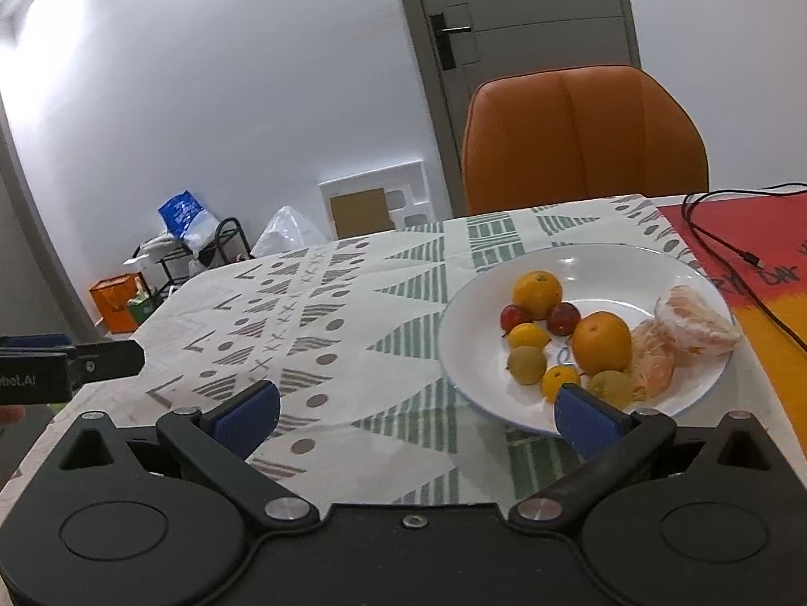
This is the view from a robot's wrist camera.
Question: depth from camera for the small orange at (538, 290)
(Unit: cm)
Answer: Approximately 31.8 centimeters.

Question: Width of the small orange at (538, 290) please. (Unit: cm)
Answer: Approximately 3.5 centimeters.

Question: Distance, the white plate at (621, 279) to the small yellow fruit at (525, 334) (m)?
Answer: Approximately 0.102 meters.

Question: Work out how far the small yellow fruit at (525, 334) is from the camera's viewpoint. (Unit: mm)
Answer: Approximately 293 millimeters.

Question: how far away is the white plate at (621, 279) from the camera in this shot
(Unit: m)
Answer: Approximately 0.320 meters.

